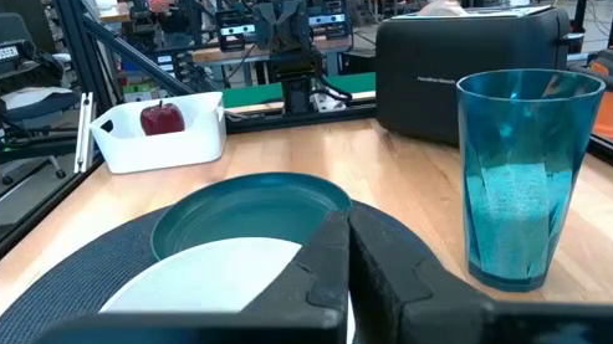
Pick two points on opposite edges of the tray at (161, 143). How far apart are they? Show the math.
Physical span ≈ 19.8 cm
Edge pixels: (96, 142), (225, 124)
Span in the image = sqrt((225 - 96)^2 + (142 - 124)^2) = 130 px
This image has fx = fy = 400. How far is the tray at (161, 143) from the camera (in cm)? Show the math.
Distance from the camera = focal length * physical span / span in the image = 400 * 19.8 / 130 = 60.9 cm
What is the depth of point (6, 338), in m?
0.321
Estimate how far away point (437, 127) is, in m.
0.589
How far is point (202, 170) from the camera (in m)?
0.623
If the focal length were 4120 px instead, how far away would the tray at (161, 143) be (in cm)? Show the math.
Distance from the camera = focal length * physical span / span in the image = 4120 * 19.8 / 130 = 627.5 cm
